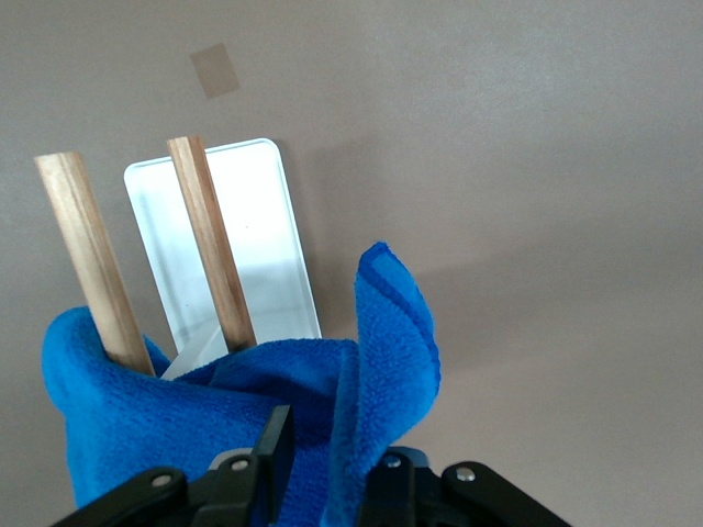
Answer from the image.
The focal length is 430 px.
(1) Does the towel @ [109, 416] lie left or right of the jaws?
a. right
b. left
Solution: b. left
